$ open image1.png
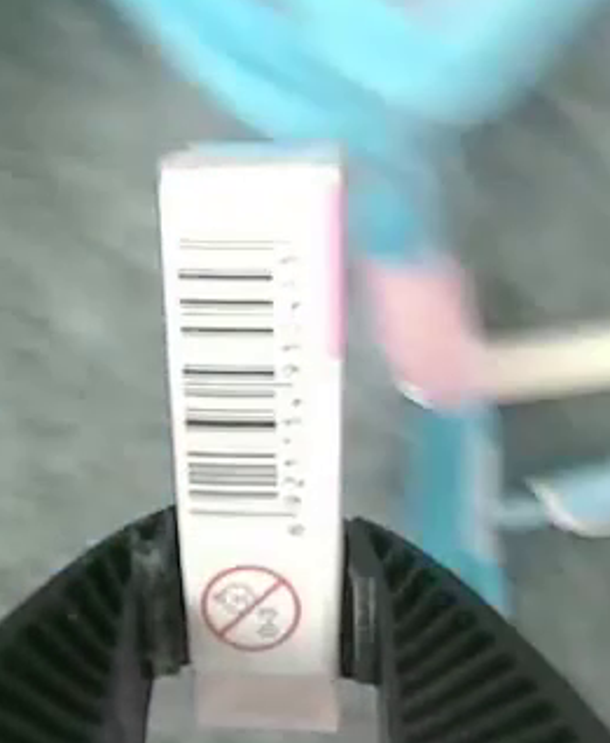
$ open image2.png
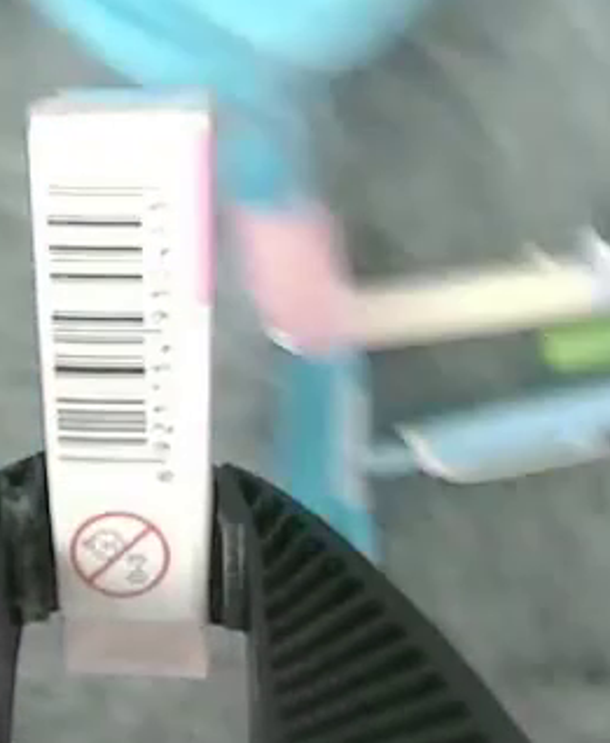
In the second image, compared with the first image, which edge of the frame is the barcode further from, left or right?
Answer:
Right.
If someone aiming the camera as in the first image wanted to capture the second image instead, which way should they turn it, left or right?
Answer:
Right.
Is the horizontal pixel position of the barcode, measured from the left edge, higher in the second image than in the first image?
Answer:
No.
